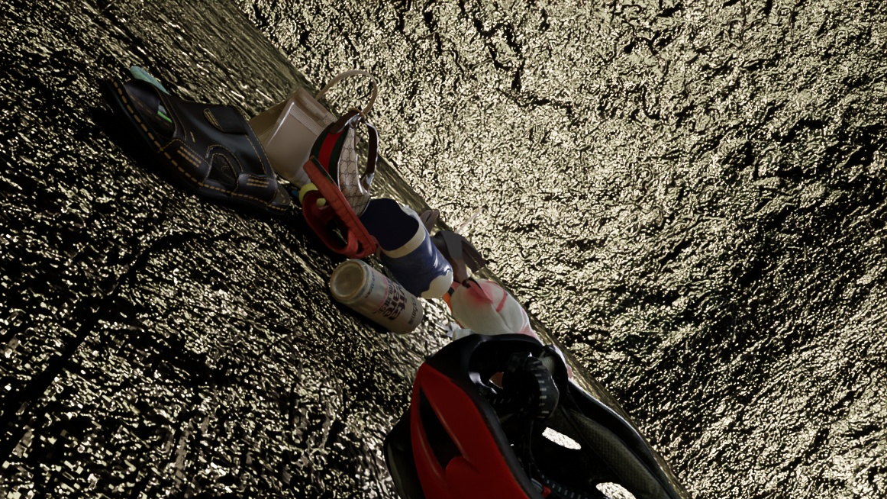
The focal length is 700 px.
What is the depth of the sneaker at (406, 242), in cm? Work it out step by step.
Edges: (373, 198), (438, 298)
Actual size across the view ~ 18.4 cm
Size in the image = sqrt((438 - 373)**2 + (298 - 198)**2) = 119 px
Depth = focal length * actual size / size in the image = 700 * 18.4 / 119 = 108.2 cm
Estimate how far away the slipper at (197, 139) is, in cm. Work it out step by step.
Edges: (106, 81), (291, 208)
Actual size across the view ~ 22.8 cm
Size in the image = sqrt((291 - 106)**2 + (208 - 81)**2) = 224 px
Depth = focal length * actual size / size in the image = 700 * 22.8 / 224 = 71.2 cm
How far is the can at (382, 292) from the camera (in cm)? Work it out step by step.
Edges: (333, 271), (422, 321)
Actual size across the view ~ 12.2 cm
Size in the image = sqrt((422 - 333)**2 + (321 - 271)**2) = 102 px
Depth = focal length * actual size / size in the image = 700 * 12.2 / 102 = 83.7 cm
